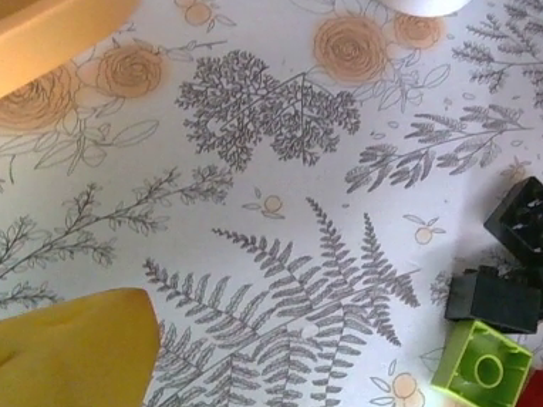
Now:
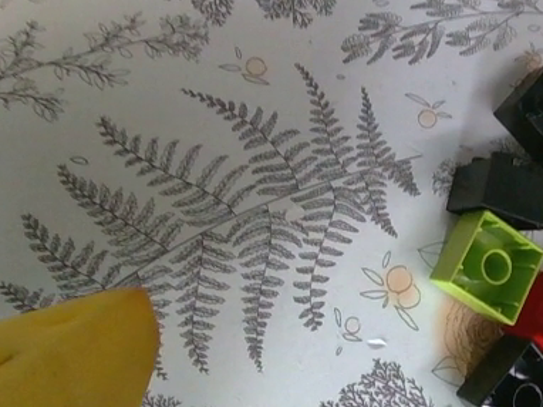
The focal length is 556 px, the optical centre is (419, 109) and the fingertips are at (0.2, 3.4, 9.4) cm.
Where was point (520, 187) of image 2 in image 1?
[504, 298]
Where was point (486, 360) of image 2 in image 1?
out of view
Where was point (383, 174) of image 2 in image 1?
[386, 289]
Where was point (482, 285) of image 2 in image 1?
[477, 389]
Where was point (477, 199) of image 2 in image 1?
[466, 311]
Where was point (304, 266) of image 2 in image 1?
[320, 379]
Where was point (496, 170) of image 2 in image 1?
[481, 284]
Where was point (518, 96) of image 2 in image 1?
[504, 207]
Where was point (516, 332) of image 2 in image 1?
out of view
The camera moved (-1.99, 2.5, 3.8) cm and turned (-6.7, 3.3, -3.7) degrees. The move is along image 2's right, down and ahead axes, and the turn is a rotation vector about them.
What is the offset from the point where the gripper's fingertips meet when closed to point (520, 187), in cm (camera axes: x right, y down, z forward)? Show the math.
Match in image 1: (504, 298)
Lens distortion: small
Corrected for the turn = (504, 298) rotated by (6.7, -3.3, 3.7) degrees = (459, 231)
Disparity in x = 459 - 520 = -61 px
Pixels from centre = 459 - 419 = 40 px
Depth = (focal length * move right - pixels from centre * move ahead) / disparity = (556 * (-1.99) - 40 * 3.8) / (-61) = (-1106.44 - 152) / (-61) = -1258.44 / (-61) = 20.6 cm
Right of the camera = (x - centre x) * depth / focal length = (520 - 419) * 20.6 / 556 = 3.7 cm
Down from the camera = (y - centre y) * depth / focal length = (187 - 109) * 20.6 / 556 = 2.9 cm
From the fingertips = (right, down, depth) - fingertips = (3.7, 2.9, 20.6) - (0.2, 3.4, 9.4) = (3.5, -0.5, 11.2) cm
Between the fingers? no
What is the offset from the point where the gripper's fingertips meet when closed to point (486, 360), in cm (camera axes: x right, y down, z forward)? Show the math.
Match in image 1: out of view, so can't triangulate
Estimated depth: about 21.5 cm
Right of the camera = (x - centre x) * depth / focal length = (486 - 419) * 21.5 / 556 = 2.6 cm
Down from the camera = (y - centre y) * depth / focal length = (360 - 109) * 21.5 / 556 = 9.7 cm
From the fingertips = (right, down, depth) - fingertips = (2.6, 9.7, 21.5) - (0.2, 3.4, 9.4) = (2.4, 6.3, 12.1) cm
Between the fingers? no
